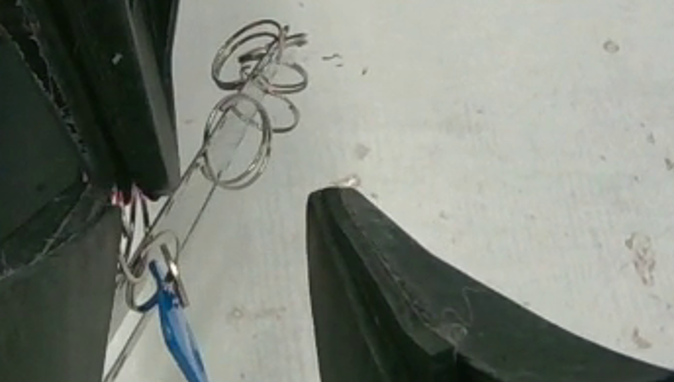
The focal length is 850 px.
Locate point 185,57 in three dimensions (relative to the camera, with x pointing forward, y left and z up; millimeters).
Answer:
(380, 70, 61)

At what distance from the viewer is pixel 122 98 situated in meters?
0.145

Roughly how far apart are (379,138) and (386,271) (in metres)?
0.275

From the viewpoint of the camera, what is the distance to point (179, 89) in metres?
0.374

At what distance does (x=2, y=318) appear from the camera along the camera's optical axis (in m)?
0.084

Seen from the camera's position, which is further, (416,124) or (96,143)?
(416,124)

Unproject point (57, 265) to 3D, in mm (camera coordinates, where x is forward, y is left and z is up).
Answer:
(100, 34, -9)

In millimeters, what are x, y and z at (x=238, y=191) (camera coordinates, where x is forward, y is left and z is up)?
(358, 42, 0)

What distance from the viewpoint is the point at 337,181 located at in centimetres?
36.6

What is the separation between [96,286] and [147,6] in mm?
64

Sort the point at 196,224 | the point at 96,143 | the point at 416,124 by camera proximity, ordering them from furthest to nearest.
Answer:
1. the point at 416,124
2. the point at 196,224
3. the point at 96,143

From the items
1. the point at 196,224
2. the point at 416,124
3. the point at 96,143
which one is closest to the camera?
the point at 96,143

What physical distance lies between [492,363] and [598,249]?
1.013ft

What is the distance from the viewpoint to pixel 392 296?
95mm

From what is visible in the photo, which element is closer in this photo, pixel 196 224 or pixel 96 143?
pixel 96 143

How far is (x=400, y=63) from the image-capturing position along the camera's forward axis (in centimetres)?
39.2

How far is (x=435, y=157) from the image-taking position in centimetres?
37.6

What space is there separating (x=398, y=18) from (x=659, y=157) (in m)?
0.129

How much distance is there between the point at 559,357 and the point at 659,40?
37.0 centimetres

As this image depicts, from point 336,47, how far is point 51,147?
136 mm

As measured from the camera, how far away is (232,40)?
38.6 cm

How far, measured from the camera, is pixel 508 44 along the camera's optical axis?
0.404 metres
